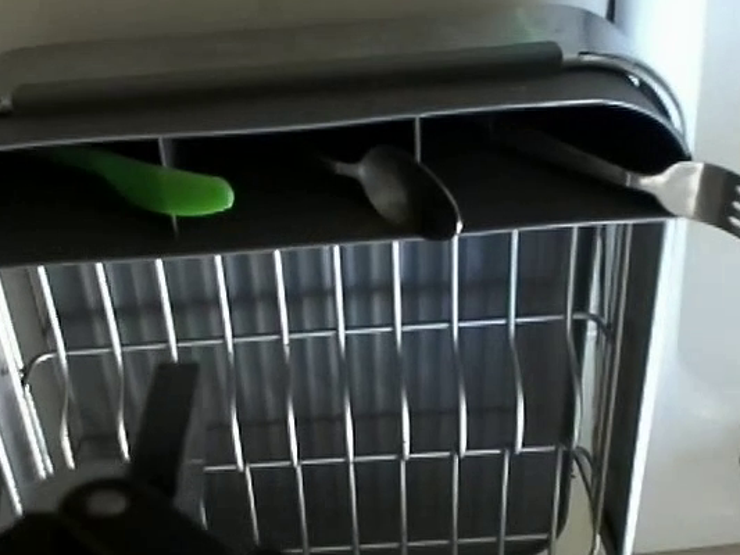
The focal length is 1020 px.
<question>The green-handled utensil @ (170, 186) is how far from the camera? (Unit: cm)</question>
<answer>37.8 centimeters.</answer>
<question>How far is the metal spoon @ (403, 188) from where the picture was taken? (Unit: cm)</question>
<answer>39.5 centimeters.</answer>
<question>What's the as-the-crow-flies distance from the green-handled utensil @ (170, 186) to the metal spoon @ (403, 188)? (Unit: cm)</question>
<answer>8.9 centimeters.</answer>
